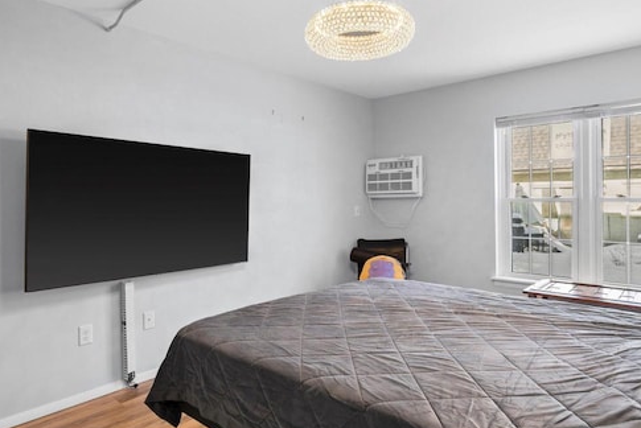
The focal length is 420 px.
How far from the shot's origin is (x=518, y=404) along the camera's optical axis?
117 cm

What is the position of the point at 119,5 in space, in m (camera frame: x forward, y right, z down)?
(2.58, -1.25, -1.30)

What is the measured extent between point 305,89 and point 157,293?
92.9 inches

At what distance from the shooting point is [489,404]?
1.17 metres

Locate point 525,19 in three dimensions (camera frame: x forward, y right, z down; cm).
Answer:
(271, 136, -129)

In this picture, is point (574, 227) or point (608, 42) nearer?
point (608, 42)

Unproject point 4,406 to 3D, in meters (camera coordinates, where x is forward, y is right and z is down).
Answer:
(2.48, -1.81, 1.10)

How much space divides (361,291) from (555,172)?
7.86 feet

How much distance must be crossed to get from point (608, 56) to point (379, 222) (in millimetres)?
2659

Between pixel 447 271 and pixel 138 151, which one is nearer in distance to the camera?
pixel 138 151

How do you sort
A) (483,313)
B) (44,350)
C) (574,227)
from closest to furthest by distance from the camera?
(483,313)
(44,350)
(574,227)

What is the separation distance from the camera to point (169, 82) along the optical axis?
315 cm

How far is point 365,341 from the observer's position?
5.62 ft

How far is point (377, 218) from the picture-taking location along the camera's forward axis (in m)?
4.91

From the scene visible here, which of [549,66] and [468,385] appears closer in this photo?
[468,385]

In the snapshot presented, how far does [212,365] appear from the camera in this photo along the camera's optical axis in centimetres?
171

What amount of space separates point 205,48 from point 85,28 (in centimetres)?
86

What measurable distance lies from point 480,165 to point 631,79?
1352 millimetres

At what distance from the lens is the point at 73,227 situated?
257 centimetres

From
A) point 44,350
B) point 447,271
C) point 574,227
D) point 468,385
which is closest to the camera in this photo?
point 468,385

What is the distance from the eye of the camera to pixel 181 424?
2.48m

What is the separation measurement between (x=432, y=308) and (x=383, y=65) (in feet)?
7.67

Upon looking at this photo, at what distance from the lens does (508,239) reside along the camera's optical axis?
406cm
